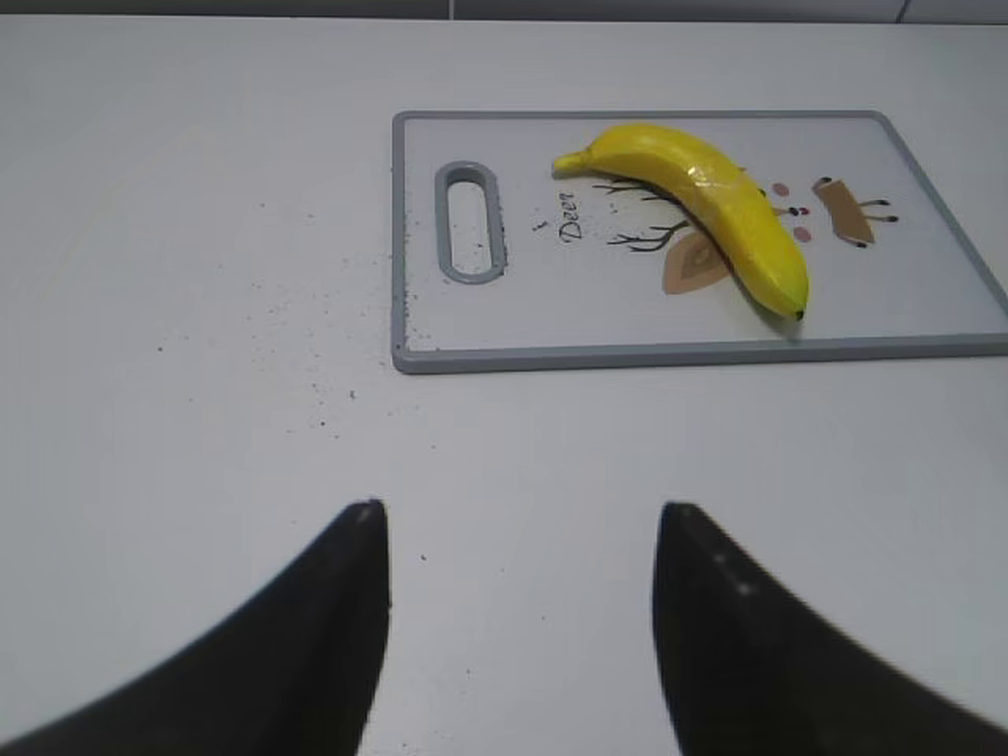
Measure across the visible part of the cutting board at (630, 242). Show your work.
True size ≈ 35.4 cm
Edge pixels: (394, 242), (970, 242)
Apparent size = 970 − 394 = 576 px
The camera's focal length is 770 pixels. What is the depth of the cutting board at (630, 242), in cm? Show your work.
Distance from the camera = focal length × true size / apparent size = 770 × 35.4 / 576 = 47.3 cm
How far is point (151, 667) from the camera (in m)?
0.32
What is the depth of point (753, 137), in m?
0.54
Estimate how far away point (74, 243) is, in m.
0.46
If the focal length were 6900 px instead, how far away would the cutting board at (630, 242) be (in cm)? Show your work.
Distance from the camera = focal length × true size / apparent size = 6900 × 35.4 / 576 = 424.1 cm
